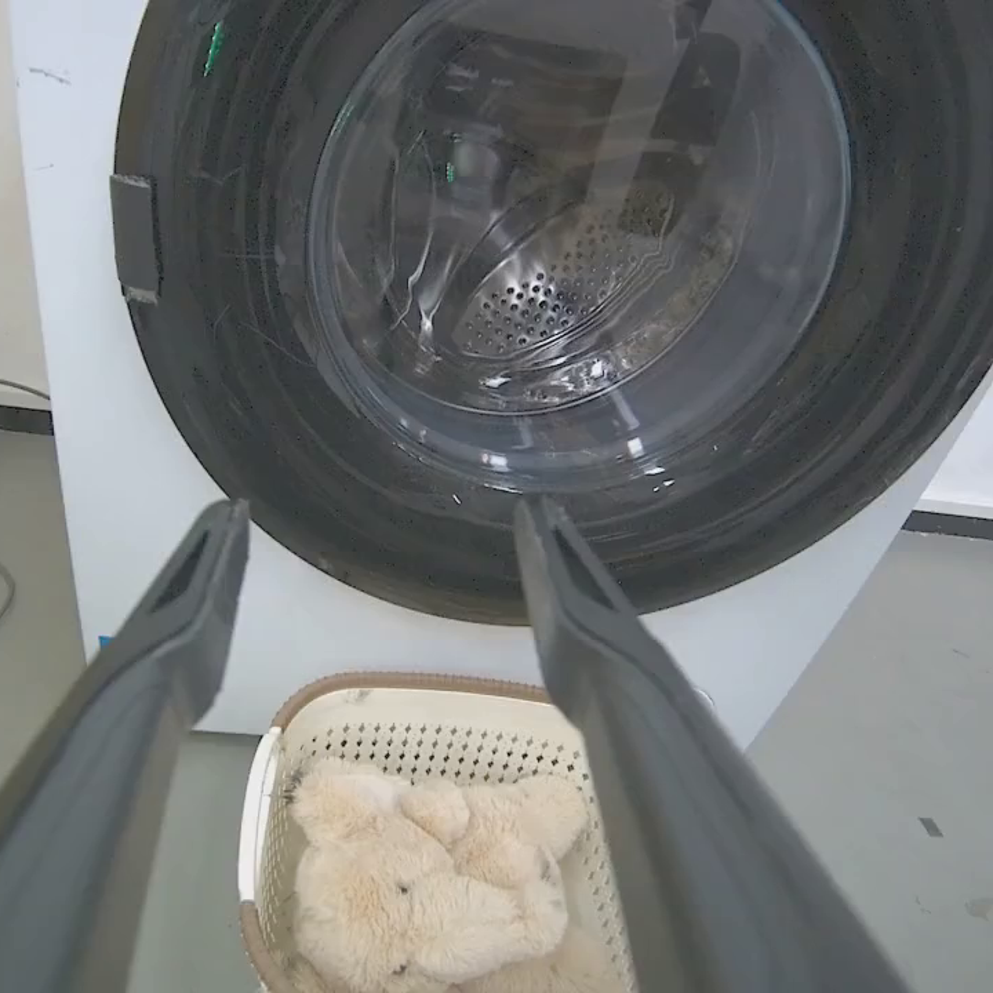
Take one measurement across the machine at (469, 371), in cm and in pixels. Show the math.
Actual span ≈ 56.6 cm
Edges: (51, 371), (989, 371)
Span in pixels = 989 - 51 = 938 px
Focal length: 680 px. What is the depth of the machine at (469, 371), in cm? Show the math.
Distance = focal length · actual span / span in pixels = 680 · 56.6 / 938 = 41.0 cm
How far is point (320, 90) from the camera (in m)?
0.350
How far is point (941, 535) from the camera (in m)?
1.172
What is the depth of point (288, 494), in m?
0.441
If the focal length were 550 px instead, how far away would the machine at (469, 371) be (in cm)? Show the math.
Distance = focal length · actual span / span in pixels = 550 · 56.6 / 938 = 33.2 cm
